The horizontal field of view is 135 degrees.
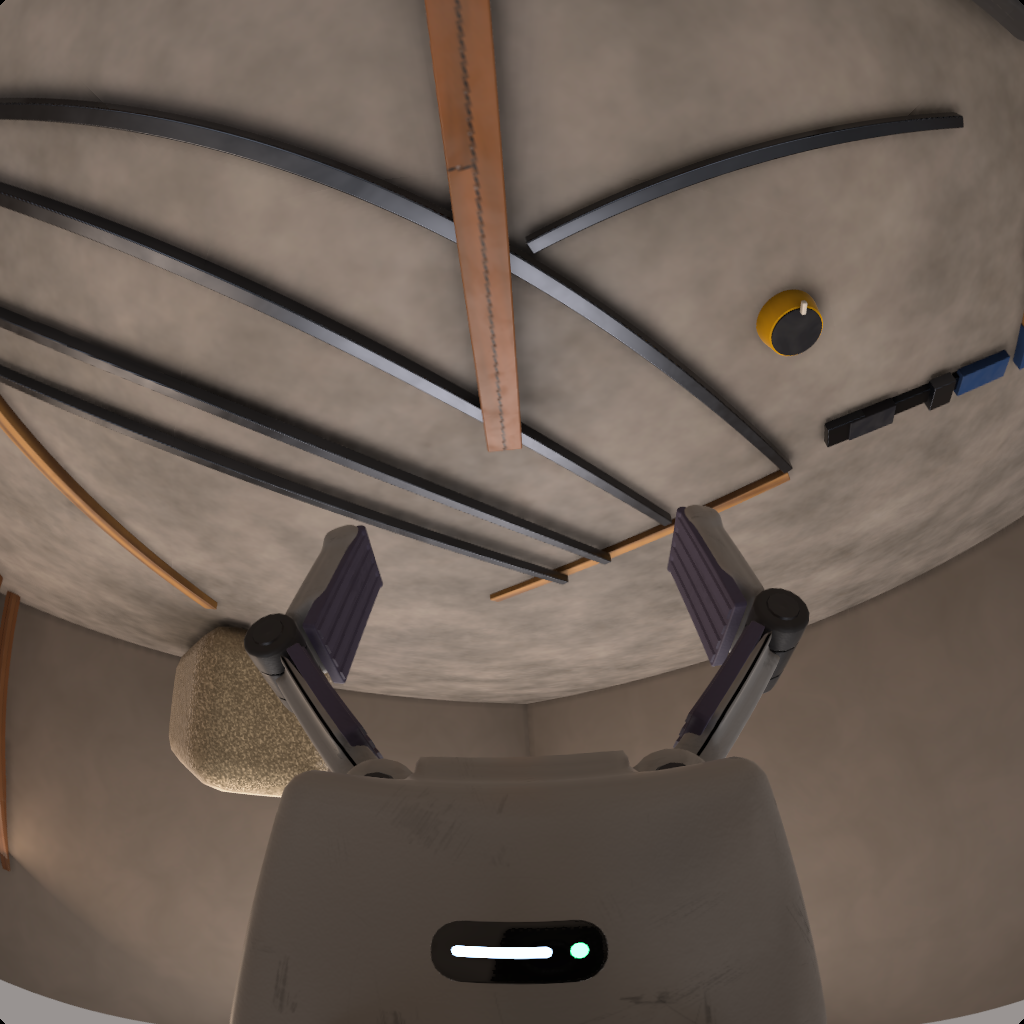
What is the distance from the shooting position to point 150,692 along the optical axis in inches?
65.74

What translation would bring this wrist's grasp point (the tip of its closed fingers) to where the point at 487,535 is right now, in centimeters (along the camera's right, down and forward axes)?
(-4.6, 3.1, 62.9)

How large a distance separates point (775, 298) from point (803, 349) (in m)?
0.072

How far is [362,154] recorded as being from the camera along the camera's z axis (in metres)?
0.238

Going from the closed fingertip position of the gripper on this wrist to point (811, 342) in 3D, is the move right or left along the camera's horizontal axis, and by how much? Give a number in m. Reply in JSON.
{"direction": "right", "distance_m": 0.327}

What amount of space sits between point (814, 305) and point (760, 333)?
0.235ft

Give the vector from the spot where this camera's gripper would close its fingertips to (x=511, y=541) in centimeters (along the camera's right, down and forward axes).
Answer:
(-0.4, 4.3, 65.4)

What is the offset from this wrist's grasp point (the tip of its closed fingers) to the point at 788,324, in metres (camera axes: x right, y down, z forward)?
(0.283, -0.205, 0.222)

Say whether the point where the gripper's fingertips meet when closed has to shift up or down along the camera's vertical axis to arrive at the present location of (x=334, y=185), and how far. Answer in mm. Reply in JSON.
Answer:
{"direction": "up", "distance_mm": 258}

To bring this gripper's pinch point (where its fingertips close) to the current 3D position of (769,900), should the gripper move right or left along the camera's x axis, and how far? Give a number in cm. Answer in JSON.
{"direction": "right", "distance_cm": 2.7}

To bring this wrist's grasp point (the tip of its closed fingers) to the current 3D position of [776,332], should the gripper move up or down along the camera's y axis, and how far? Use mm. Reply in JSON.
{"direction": "up", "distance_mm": 198}

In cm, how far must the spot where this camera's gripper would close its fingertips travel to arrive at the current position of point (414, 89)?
32.5

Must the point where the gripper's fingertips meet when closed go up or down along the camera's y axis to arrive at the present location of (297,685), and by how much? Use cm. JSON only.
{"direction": "down", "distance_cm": 2.6}

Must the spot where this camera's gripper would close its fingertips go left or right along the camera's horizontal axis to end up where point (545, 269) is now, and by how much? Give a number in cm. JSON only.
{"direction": "right", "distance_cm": 2.6}

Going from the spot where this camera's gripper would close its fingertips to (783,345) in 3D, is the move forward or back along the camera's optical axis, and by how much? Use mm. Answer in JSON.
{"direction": "forward", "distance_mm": 246}

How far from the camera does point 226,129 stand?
0.183 metres

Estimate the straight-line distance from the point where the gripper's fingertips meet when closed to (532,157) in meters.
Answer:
0.306

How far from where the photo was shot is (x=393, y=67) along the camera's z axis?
0.591ft

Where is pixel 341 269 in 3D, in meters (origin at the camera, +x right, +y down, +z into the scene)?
(-0.153, -0.217, 0.326)
